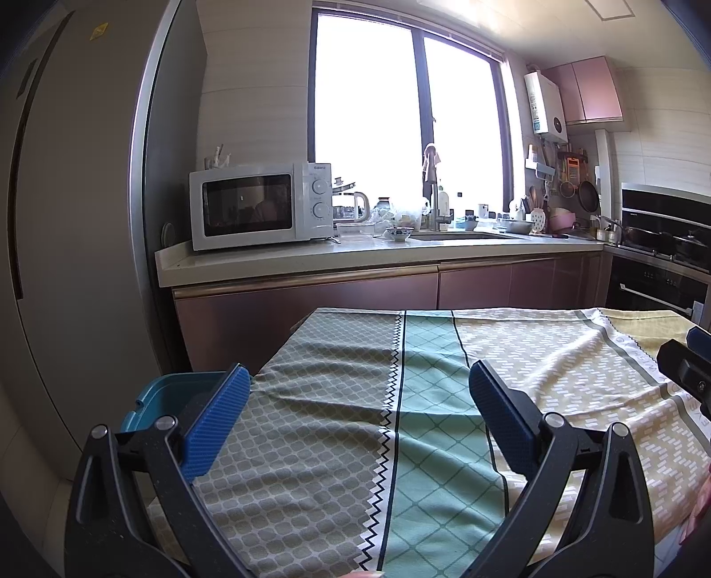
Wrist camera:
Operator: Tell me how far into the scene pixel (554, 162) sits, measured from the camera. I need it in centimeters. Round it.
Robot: 158cm
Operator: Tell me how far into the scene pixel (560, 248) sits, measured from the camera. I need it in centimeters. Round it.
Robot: 100cm
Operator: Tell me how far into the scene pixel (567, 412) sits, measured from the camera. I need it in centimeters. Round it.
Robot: 20cm
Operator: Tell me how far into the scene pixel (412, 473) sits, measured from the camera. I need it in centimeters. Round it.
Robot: 17cm
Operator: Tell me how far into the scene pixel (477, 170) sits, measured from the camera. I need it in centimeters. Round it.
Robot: 158cm
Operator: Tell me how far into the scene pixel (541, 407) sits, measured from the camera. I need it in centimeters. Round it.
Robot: 22cm
